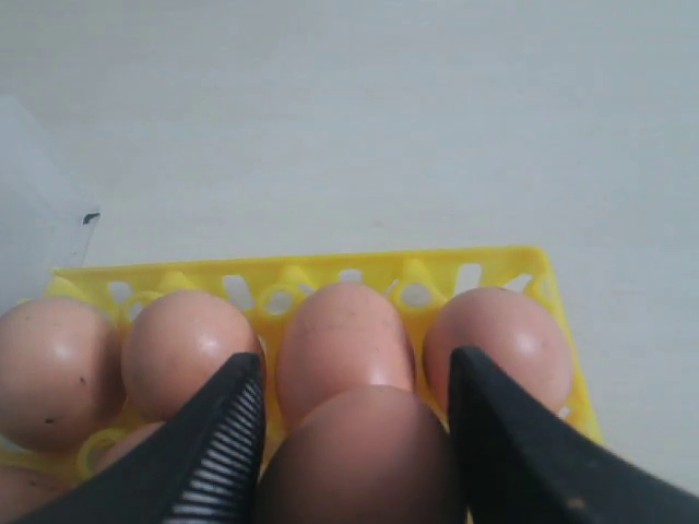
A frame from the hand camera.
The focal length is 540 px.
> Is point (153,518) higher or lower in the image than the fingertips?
lower
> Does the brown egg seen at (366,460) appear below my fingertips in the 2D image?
yes
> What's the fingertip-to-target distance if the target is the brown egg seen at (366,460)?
0.030m
